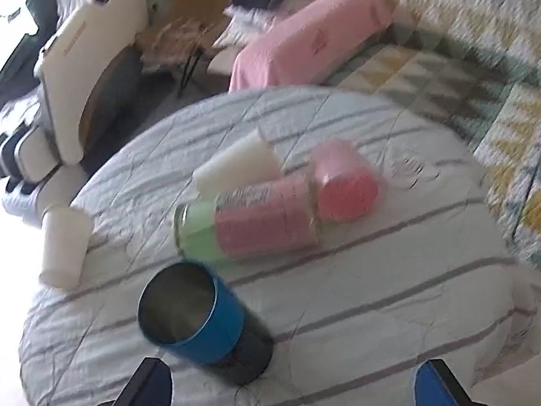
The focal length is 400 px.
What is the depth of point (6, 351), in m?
1.359
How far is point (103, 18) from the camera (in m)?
1.481
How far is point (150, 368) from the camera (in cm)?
10.7
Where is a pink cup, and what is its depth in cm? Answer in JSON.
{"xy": [347, 183], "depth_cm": 35.8}
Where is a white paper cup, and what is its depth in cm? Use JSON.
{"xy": [64, 224], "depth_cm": 42.1}
